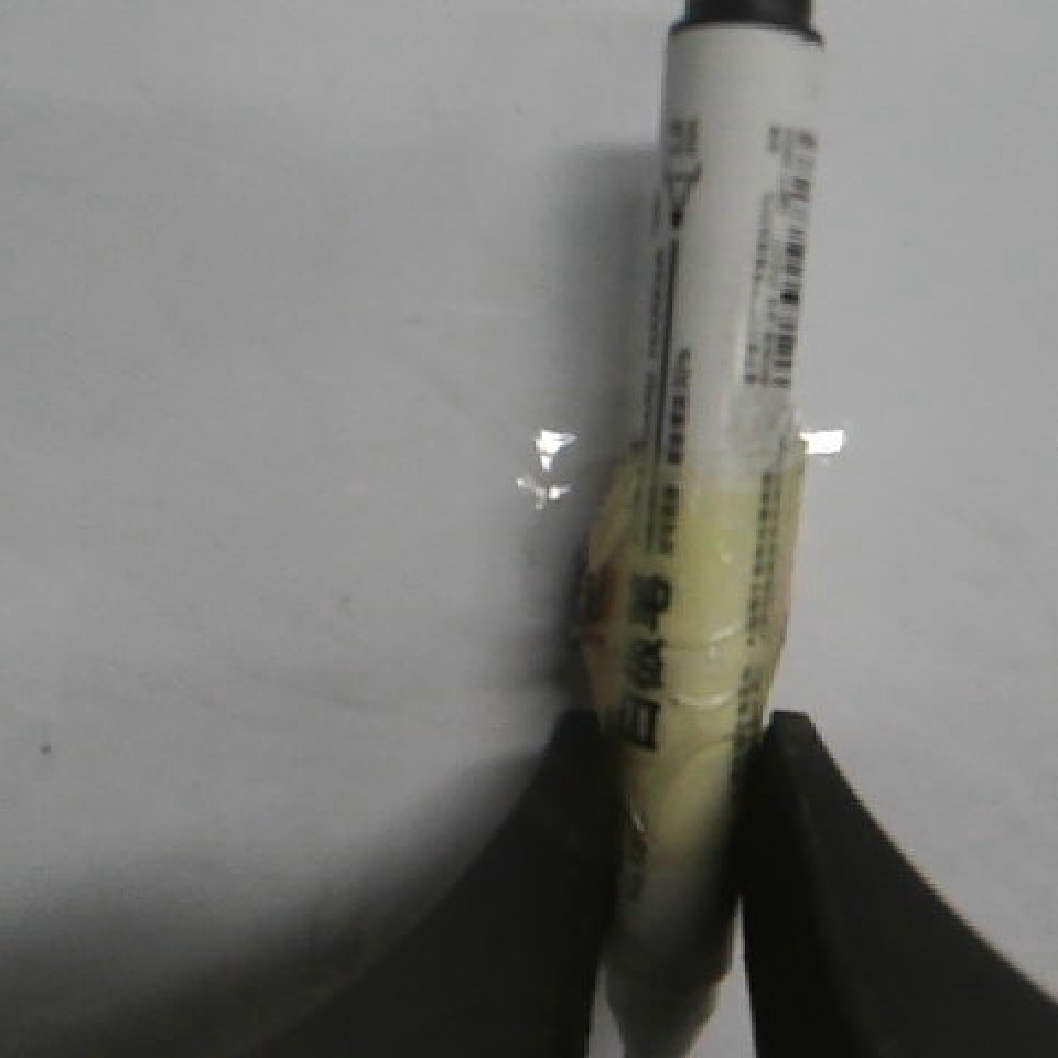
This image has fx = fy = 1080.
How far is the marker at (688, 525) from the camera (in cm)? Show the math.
Real size: about 1.9 cm
Endpoints: (601, 516), (791, 537)
Size in the image = sqrt((791 - 601)^2 + (537 - 516)^2) = 191 px
Depth = focal length * real size / size in the image = 1080 * 1.9 / 191 = 10.7 cm
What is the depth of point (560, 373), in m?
0.133
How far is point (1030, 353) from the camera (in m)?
0.145
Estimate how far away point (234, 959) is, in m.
0.131
